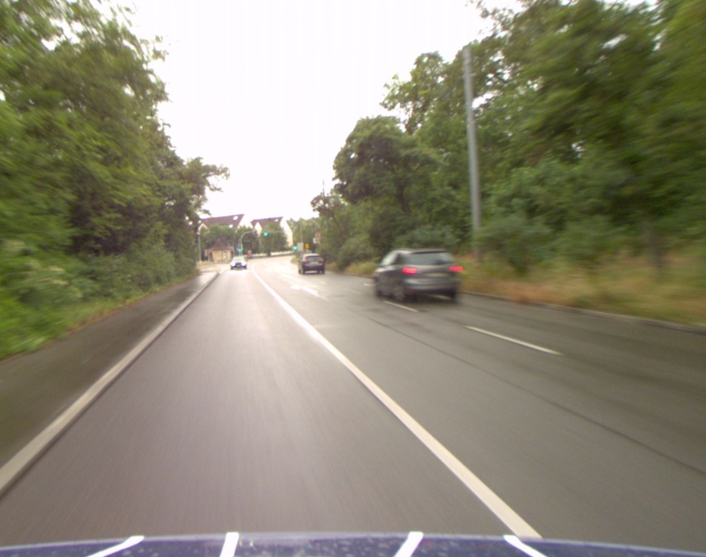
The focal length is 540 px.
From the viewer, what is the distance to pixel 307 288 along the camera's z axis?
947 inches

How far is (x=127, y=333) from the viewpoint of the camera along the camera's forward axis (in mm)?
10760

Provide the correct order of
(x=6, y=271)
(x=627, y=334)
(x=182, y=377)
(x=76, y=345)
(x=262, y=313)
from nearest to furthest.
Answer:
(x=182, y=377) < (x=6, y=271) < (x=76, y=345) < (x=627, y=334) < (x=262, y=313)

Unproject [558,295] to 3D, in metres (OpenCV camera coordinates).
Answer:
(4.60, 0.38, 14.31)

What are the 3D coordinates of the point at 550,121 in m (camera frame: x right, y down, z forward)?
(4.55, -3.84, 14.54)

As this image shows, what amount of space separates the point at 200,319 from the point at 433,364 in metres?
7.72

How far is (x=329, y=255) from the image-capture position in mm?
48583

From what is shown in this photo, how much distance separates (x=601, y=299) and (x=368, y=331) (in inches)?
196

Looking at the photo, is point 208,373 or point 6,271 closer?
point 208,373

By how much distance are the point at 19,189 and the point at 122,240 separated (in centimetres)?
765

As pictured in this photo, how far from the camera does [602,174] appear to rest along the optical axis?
25367 mm

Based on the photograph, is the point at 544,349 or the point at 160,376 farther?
the point at 544,349

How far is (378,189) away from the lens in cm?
2671

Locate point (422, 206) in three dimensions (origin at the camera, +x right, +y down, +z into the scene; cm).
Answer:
(293, -344, 2716)

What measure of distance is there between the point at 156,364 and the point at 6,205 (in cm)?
535

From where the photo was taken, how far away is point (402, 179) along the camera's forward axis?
28.1 metres

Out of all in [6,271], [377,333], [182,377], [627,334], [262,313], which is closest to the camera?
[182,377]

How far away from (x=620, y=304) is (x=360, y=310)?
5970 millimetres

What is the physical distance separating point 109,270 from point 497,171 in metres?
29.0

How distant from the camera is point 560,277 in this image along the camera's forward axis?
57.4 feet

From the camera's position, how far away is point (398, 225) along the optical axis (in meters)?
27.2

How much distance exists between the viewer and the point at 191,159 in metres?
41.6

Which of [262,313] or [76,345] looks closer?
[76,345]
